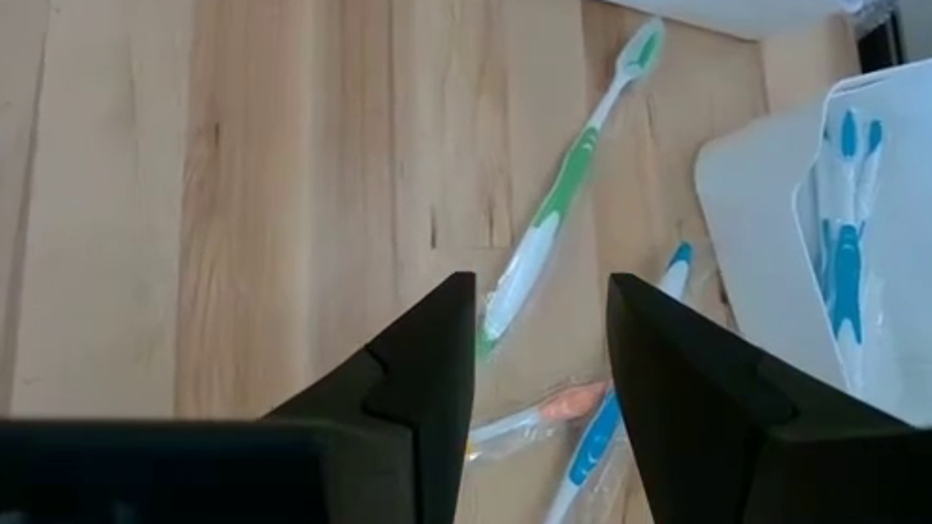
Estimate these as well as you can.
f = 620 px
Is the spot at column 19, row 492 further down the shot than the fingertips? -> Yes.
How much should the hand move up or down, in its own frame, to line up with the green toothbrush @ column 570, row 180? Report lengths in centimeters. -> 3.8 centimeters down.
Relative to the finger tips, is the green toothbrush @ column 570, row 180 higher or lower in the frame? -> Higher.
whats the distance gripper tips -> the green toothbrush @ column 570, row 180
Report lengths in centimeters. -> About 17.8 centimeters.
